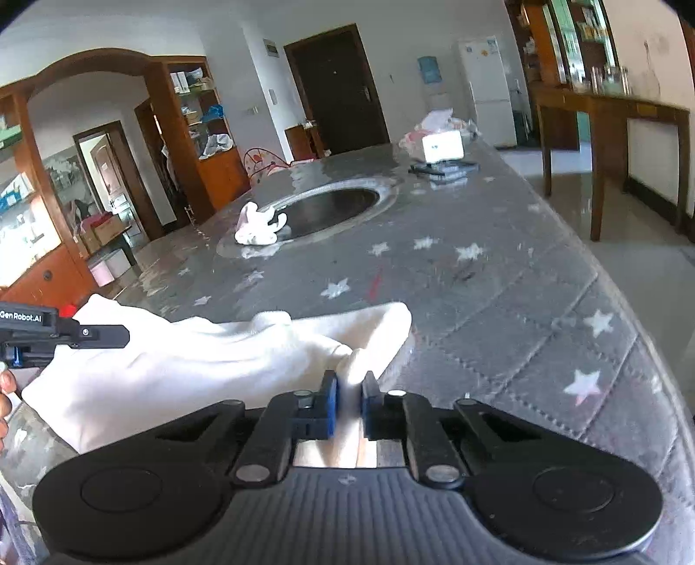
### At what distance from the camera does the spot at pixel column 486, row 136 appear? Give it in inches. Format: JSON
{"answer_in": 127.7}

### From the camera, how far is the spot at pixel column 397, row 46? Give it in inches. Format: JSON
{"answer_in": 124.5}

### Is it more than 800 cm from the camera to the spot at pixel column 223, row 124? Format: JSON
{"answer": false}

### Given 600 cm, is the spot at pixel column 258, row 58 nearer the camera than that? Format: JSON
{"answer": true}

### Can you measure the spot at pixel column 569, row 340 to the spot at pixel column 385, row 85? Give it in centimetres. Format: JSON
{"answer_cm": 446.7}

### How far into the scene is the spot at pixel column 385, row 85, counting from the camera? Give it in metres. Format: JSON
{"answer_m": 3.566}

